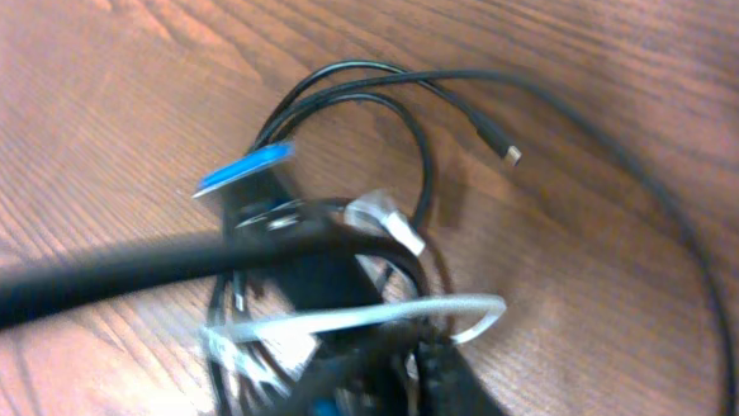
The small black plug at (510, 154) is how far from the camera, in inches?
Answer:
roughly 7.5 inches
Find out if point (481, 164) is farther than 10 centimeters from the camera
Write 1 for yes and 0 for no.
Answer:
1
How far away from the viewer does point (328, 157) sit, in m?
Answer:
roughly 0.222 meters
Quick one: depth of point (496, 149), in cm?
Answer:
roughly 19.3 centimeters
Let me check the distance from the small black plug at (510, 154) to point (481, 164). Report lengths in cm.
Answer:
roughly 1.4 centimeters
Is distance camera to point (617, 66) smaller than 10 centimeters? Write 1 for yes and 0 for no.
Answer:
0
